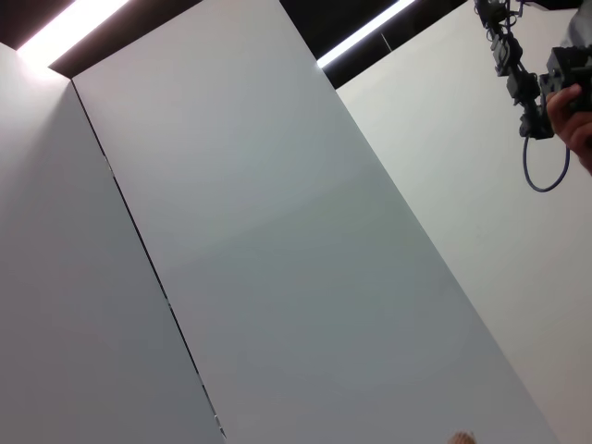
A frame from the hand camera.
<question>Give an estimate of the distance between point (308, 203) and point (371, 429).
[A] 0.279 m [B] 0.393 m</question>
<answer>[B] 0.393 m</answer>
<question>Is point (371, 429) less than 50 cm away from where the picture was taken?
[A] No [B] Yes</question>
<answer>[A] No</answer>
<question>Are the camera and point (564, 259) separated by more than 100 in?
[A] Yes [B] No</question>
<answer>[B] No</answer>
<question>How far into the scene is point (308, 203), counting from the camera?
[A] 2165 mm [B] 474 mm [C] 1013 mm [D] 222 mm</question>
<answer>[C] 1013 mm</answer>
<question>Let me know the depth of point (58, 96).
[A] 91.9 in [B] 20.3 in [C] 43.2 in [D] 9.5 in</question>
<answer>[C] 43.2 in</answer>
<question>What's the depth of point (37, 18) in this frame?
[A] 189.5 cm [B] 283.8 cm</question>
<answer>[B] 283.8 cm</answer>
